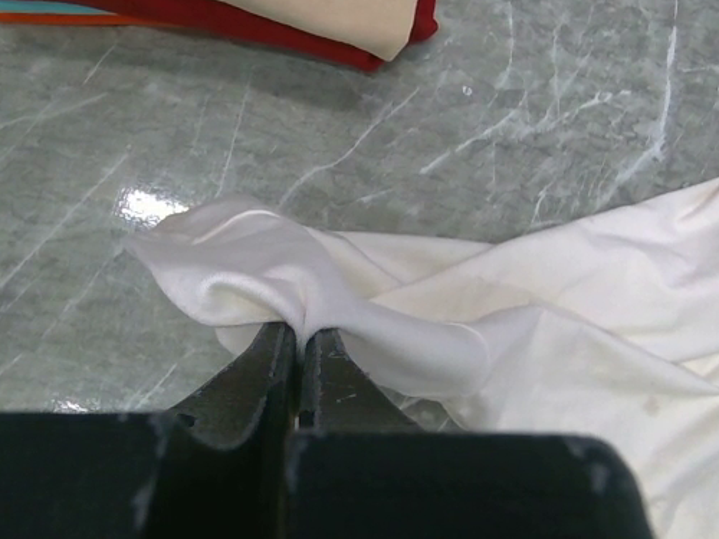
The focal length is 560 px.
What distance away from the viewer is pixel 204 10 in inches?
11.03

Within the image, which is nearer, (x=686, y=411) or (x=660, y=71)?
(x=686, y=411)

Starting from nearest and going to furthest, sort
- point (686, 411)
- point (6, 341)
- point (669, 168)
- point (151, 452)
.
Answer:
point (151, 452)
point (6, 341)
point (686, 411)
point (669, 168)

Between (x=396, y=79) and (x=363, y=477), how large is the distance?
364 millimetres

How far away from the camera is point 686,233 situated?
0.391 metres

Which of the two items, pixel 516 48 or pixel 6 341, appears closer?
pixel 6 341

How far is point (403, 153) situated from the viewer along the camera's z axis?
36.6cm

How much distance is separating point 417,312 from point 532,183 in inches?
4.89

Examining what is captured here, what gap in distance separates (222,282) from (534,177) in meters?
0.289

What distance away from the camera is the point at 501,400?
0.343 m

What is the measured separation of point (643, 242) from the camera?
1.259ft

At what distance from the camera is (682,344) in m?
0.368

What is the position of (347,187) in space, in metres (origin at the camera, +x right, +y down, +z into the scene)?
(-0.008, -0.052, 0.357)

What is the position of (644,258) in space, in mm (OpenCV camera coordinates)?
(184, -8, 371)

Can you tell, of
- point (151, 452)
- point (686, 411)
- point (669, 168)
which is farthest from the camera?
point (669, 168)

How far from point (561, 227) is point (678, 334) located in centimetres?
9.9

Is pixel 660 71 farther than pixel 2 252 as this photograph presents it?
Yes

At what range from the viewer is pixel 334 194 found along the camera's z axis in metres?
0.355

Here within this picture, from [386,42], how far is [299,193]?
109 millimetres

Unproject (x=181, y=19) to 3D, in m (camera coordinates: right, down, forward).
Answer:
(-0.093, -0.132, 0.286)

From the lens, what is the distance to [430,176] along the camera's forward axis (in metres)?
0.369

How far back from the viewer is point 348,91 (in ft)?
1.187

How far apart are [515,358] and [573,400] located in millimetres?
47
